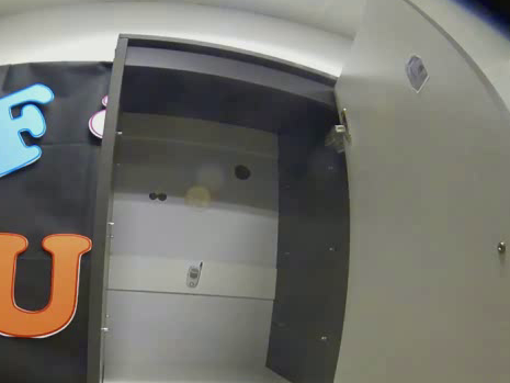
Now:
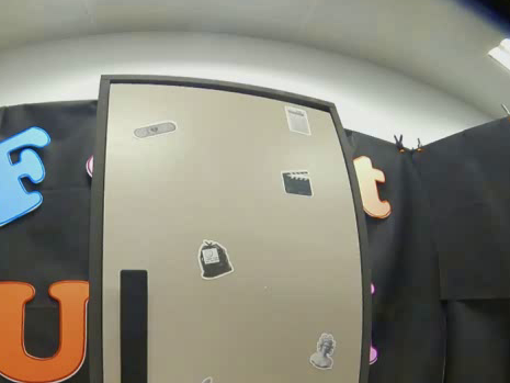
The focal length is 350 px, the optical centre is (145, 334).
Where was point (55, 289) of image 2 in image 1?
[49, 241]
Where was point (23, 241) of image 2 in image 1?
[18, 194]
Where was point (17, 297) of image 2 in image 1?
[8, 249]
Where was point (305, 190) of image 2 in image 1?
moved
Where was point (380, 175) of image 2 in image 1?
hidden
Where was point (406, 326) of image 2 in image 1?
hidden
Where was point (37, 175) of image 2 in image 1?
[38, 129]
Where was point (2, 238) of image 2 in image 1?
out of view
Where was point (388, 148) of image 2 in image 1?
hidden
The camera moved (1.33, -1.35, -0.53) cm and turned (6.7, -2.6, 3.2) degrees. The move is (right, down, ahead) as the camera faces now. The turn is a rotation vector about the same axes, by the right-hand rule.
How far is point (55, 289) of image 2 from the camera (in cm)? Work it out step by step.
Match in image 1: (49, 241)
Lens distortion: too large to triangulate
Estimated depth ≈ 85.3 cm
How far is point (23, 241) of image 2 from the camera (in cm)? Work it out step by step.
Match in image 1: (18, 194)
Lens distortion: too large to triangulate
Estimated depth ≈ 85.6 cm
